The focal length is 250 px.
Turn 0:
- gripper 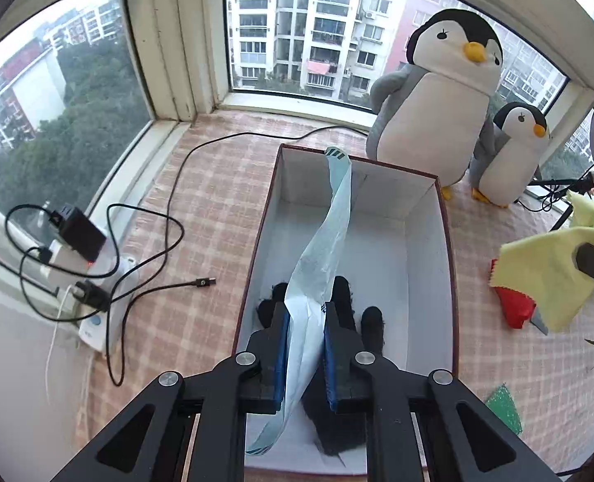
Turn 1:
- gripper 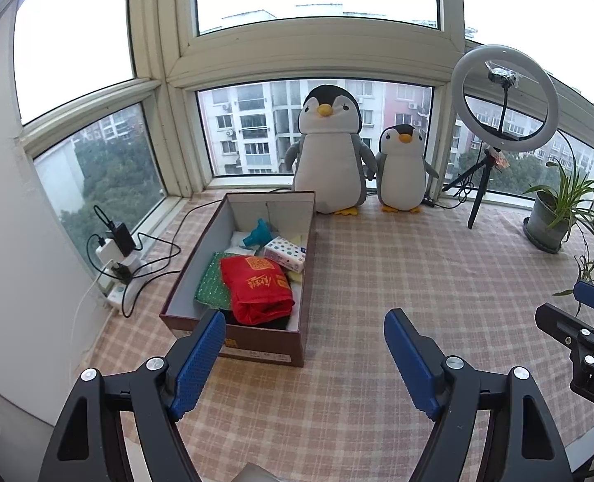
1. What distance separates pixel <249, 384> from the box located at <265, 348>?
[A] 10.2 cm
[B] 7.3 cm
B
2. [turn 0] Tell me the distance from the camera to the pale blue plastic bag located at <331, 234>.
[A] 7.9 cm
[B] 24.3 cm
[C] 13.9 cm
C
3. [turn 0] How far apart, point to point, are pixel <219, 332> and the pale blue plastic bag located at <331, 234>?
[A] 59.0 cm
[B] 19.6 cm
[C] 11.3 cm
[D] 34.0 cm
B
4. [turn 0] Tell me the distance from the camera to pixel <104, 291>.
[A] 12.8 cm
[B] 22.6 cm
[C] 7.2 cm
B
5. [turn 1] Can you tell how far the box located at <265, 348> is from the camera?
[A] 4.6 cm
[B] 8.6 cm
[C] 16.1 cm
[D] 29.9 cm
D
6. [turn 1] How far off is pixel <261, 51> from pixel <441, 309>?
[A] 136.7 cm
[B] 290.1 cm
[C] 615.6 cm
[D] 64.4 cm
D
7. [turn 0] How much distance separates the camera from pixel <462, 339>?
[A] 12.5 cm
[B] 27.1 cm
B
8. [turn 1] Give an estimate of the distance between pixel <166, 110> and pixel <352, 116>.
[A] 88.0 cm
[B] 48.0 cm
B
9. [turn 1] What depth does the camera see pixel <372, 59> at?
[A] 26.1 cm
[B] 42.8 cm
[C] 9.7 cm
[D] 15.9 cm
B
